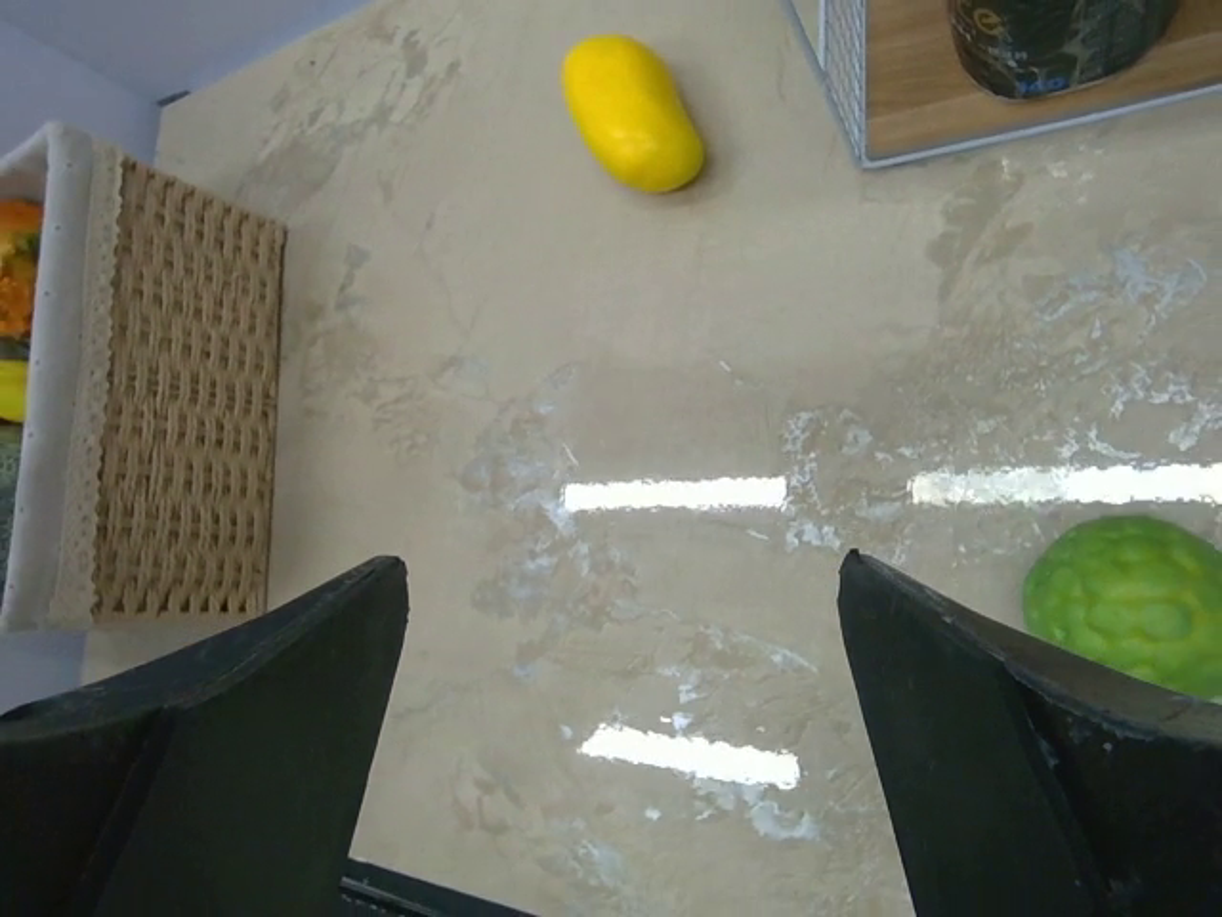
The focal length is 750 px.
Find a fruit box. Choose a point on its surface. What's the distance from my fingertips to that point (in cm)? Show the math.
Where the fingertips would meet: pixel (619, 560), depth ~ 14.9 cm
Fruit box: pixel (142, 514), depth ~ 52.7 cm
Ahead = object depth - fingertip depth = 52.7 - 14.9 = 37.8 cm
Right of the fingertips ~ -34.2 cm
Down from the fingertips ~ 1.4 cm
Straight-line distance = sqrt(ahead**2 + right**2 + down**2) = sqrt(37.8**2 + (-34.2)**2 + 1.4**2) = 51.0 cm
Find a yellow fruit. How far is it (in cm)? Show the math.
Location: (621, 94)
Opposite edges: (592, 38), (668, 190)
Size in pixels = sqrt((668 - 592)**2 + (190 - 38)**2) = 170 px
Actual size ~ 10.7 cm
Depth = focal length * actual size / size in pixels = 750 * 10.7 / 170 = 47.2 cm
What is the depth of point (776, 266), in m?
0.426
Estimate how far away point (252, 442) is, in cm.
61.4
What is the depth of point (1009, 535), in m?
0.347
